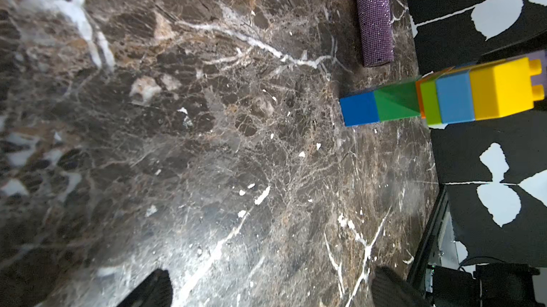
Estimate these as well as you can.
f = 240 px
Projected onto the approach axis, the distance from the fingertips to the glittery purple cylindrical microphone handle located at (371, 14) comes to eleven inches.
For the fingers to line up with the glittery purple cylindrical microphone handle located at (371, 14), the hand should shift five inches right.
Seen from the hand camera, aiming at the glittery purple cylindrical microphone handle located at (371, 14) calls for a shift up.
